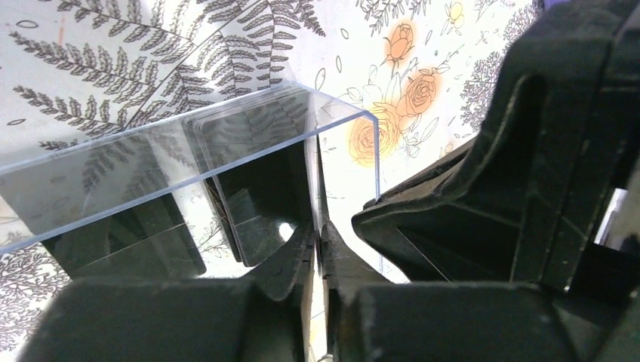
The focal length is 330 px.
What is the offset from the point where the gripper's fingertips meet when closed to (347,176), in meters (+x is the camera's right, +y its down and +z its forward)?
(0.019, -0.024, 0.063)

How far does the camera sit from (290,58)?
0.157 m

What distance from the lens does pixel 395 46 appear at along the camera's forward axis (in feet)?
0.608

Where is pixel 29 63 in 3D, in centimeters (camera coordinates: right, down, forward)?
(-10.2, -4.2, 11.1)

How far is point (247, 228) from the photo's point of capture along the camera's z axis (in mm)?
170

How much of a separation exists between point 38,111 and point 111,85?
0.085ft

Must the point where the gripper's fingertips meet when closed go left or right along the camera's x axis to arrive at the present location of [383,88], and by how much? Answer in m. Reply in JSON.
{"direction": "right", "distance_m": 0.039}

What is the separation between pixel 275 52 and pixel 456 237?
0.114 m

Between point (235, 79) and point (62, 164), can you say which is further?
point (235, 79)

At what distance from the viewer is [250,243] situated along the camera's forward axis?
175mm

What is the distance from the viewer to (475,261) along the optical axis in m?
0.096

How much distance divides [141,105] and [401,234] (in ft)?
0.384

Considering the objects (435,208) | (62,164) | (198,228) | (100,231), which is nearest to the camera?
(435,208)

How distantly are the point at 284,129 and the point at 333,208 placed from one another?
10.3cm

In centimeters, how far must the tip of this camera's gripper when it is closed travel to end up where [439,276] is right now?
5.9

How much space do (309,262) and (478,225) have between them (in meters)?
0.048

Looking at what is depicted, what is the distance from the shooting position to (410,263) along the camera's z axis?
0.404ft

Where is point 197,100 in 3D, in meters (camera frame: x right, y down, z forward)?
(-0.056, -0.038, 0.145)

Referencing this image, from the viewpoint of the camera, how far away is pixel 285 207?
173 mm

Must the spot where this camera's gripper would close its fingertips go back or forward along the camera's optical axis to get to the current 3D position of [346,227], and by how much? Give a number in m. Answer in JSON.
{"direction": "forward", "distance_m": 0.084}

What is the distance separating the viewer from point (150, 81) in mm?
132

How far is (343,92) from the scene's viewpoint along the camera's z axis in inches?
7.13

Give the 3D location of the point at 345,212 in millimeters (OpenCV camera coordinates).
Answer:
(16, 19, 226)

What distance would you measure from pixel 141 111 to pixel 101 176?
36 millimetres

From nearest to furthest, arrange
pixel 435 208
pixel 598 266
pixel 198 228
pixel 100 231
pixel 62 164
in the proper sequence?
1. pixel 598 266
2. pixel 435 208
3. pixel 62 164
4. pixel 100 231
5. pixel 198 228

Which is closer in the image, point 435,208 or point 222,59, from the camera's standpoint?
point 435,208

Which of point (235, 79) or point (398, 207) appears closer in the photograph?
point (398, 207)
